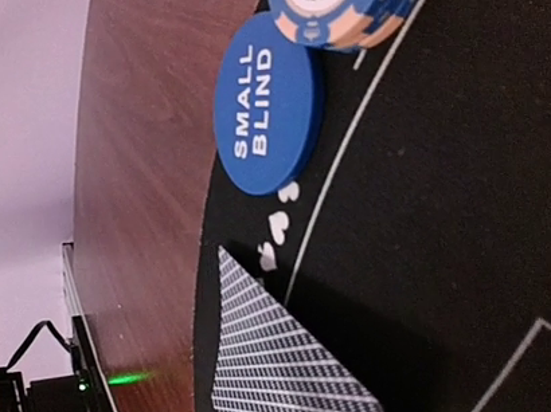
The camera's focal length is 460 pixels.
Along the viewing direction, how far away is point (507,310), in mm? 64
I need the actual distance from point (105,169) to point (507,310), not the on-screen one. Answer in mm. 285
What's the depth to point (112,140), in mm? 281
